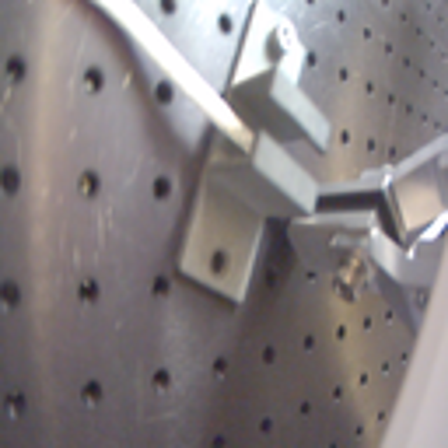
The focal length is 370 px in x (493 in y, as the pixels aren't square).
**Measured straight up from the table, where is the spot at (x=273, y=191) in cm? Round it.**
about 2 cm

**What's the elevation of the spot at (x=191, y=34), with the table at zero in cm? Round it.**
about 0 cm

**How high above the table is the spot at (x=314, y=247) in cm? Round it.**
about 2 cm

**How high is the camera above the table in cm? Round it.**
about 10 cm

